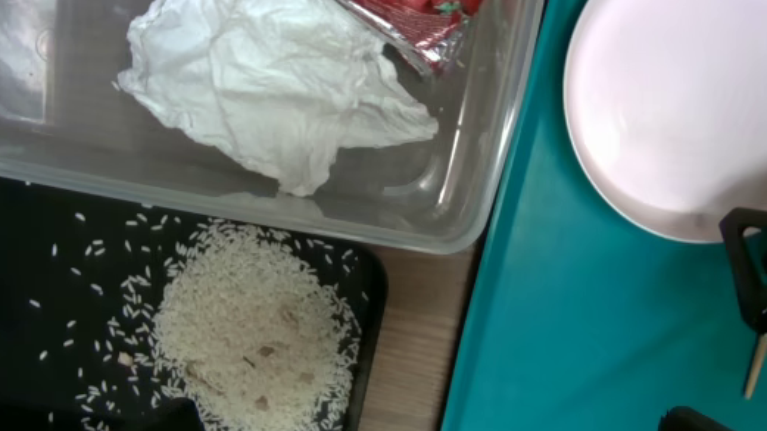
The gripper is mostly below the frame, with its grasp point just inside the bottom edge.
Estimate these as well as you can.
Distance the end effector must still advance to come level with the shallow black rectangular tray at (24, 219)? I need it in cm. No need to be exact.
20 centimetres.

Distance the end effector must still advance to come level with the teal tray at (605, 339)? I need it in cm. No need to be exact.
20 centimetres.

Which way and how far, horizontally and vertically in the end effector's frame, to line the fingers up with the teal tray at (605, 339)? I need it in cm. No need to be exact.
Right: 12 centimetres, down: 12 centimetres.

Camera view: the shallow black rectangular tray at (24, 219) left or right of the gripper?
Left.

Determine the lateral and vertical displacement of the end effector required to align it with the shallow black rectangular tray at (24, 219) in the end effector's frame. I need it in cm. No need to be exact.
Left: 25 centimetres, down: 4 centimetres.

